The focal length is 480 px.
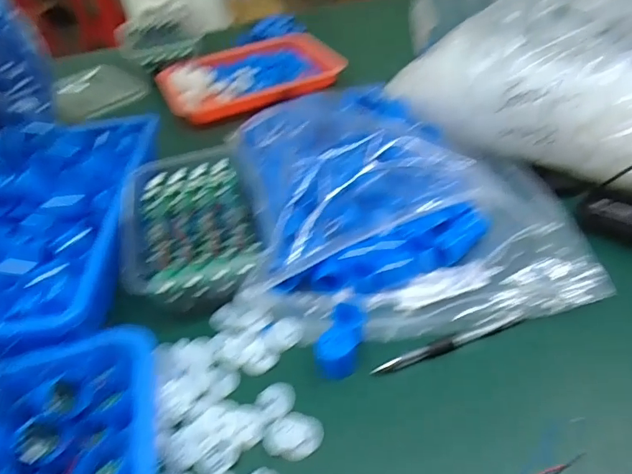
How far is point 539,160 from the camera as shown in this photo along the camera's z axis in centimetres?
52.7

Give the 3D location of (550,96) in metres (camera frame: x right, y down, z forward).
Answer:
(0.236, -0.142, 0.476)

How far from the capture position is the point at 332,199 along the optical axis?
0.453 metres

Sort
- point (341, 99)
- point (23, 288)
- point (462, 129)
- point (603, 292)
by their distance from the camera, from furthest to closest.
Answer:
point (341, 99) → point (462, 129) → point (23, 288) → point (603, 292)

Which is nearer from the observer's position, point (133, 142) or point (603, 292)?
point (603, 292)

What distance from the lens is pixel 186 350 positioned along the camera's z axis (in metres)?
0.420

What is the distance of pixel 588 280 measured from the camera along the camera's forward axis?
39.6 centimetres

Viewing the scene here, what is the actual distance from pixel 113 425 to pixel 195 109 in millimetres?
568

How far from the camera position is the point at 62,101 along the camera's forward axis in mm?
889

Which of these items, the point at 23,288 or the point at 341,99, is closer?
the point at 23,288

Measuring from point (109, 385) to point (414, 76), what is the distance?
500 millimetres

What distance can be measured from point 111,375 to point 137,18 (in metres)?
1.403

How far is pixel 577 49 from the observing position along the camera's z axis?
18.27 inches

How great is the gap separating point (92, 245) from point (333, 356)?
10.11 inches

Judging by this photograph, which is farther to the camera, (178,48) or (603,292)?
(178,48)

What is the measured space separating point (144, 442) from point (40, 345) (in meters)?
0.130

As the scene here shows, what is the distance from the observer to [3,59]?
72.1cm

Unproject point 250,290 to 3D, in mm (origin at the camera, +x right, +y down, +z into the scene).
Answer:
(-56, 47, 426)

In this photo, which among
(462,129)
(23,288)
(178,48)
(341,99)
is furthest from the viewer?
(178,48)

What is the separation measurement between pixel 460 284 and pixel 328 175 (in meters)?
0.158

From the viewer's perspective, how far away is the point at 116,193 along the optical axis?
0.540 metres

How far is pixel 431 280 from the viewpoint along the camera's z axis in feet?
1.482

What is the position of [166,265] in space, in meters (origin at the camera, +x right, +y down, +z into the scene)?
(-0.137, 0.026, 0.453)
